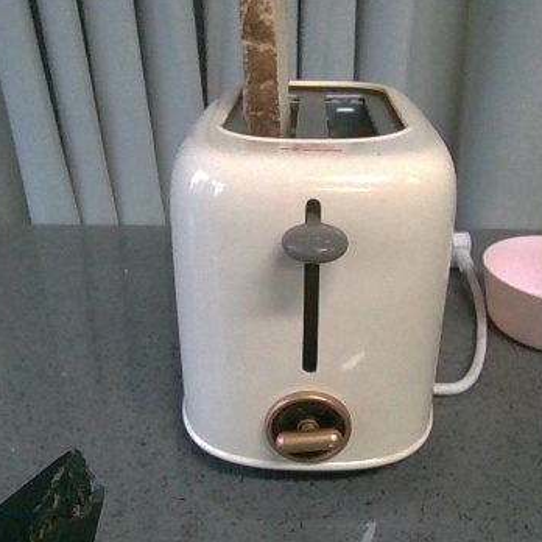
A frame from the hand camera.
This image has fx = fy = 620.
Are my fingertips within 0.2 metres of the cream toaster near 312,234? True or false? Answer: true
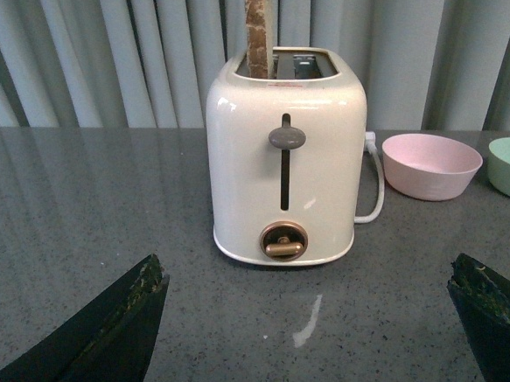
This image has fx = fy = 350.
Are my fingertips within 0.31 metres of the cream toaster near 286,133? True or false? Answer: true
